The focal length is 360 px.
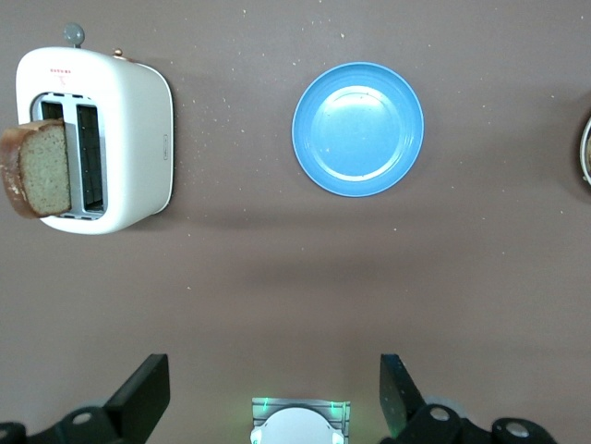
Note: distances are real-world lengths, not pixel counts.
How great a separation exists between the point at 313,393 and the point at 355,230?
0.342 meters

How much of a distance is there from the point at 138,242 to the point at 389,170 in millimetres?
447

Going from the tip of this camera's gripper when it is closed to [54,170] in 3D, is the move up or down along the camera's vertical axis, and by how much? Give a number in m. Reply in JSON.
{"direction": "up", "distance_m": 0.127}

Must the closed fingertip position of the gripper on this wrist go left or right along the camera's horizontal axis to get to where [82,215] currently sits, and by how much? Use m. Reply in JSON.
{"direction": "left", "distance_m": 0.265}

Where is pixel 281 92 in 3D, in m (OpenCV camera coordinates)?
(-0.027, -0.206, 0.554)

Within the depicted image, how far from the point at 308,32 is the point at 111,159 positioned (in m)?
0.334

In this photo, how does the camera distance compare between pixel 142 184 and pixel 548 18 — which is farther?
pixel 548 18

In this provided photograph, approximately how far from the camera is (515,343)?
2.156 ft

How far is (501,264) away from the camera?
617 millimetres

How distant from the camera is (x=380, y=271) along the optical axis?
2.063 ft

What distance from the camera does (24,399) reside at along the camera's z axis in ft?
2.401

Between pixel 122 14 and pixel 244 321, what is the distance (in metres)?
0.537

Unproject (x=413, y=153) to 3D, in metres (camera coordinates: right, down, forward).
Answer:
(0.176, -0.112, 0.550)

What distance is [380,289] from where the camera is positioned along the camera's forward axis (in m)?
0.638

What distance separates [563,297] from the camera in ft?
2.065

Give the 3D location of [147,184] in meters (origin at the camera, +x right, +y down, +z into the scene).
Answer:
(-0.210, -0.057, 0.494)

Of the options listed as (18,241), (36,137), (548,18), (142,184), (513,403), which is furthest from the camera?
(513,403)

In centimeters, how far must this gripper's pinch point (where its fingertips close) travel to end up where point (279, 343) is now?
53.6

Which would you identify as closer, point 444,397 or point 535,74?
point 535,74

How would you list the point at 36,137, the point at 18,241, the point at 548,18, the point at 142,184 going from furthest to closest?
the point at 18,241
the point at 548,18
the point at 142,184
the point at 36,137

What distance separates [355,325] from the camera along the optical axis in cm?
65.9

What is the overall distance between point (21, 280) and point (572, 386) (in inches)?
41.49

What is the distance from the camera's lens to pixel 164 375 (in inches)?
5.74

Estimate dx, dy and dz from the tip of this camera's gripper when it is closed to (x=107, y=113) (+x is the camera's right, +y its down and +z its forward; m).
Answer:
(-0.212, -0.193, 0.249)

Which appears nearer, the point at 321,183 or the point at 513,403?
the point at 321,183

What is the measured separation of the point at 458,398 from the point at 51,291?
0.803m

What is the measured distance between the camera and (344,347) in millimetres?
672
